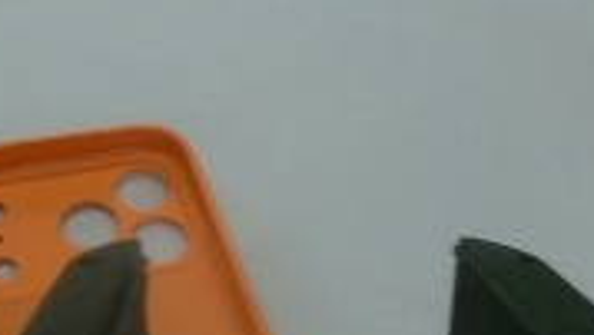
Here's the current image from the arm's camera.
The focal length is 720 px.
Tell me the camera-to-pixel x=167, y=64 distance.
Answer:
25.9 centimetres
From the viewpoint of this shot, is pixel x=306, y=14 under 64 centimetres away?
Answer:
yes
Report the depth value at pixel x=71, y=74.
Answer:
24.4 centimetres
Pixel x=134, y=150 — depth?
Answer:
21.6 centimetres
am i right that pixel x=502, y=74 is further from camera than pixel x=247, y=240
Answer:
yes
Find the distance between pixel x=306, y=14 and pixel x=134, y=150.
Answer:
11.3 centimetres
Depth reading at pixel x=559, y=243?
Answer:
23.6 centimetres
